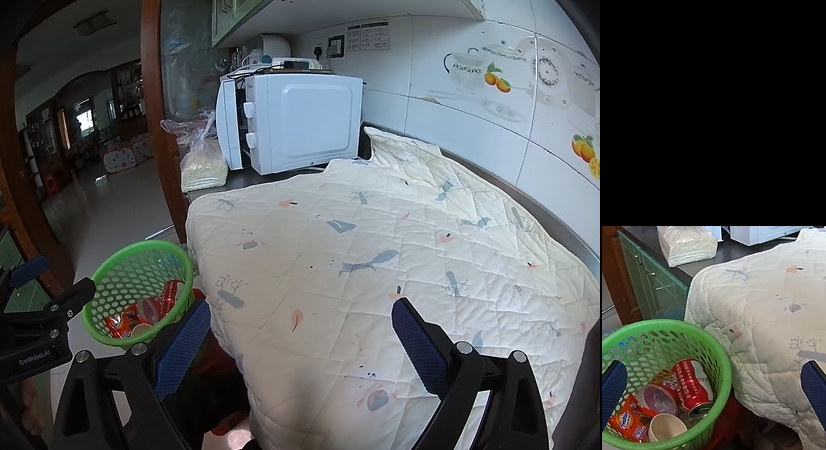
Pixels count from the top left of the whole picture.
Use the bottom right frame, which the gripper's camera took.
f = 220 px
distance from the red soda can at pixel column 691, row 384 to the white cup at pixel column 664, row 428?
101 millimeters.

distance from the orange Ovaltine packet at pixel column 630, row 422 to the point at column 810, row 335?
338 millimeters.

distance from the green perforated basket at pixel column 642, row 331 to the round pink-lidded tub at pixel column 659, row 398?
141 millimeters.

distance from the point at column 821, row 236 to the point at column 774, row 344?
406 millimeters.

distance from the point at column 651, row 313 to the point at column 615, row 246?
426 millimeters.

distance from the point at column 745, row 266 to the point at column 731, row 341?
168 millimeters.

